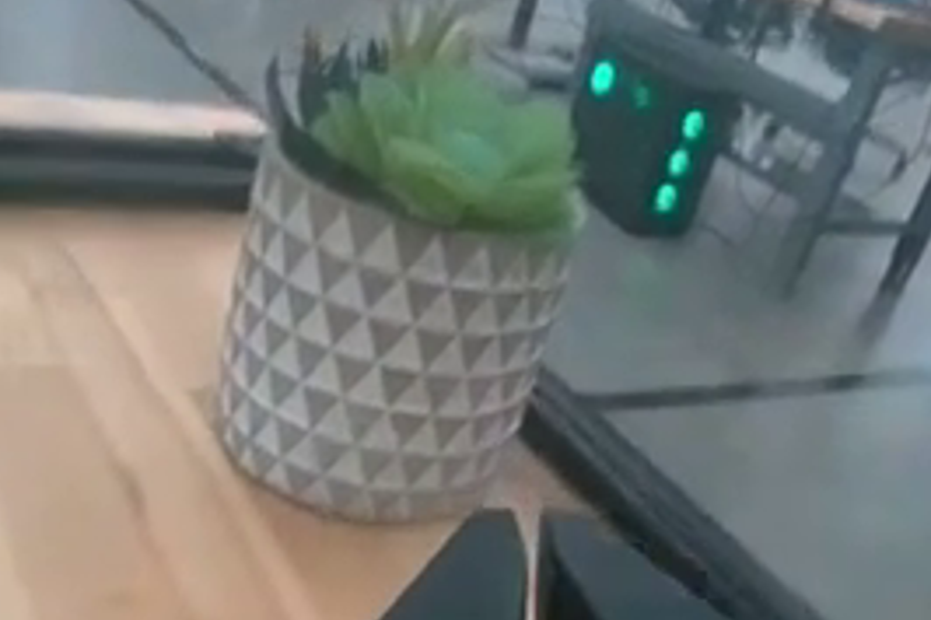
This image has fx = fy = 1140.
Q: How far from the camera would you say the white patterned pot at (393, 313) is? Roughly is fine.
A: 41 centimetres.
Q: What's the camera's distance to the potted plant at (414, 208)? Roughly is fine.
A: 40 centimetres.
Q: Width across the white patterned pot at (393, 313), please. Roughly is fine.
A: 12 centimetres.
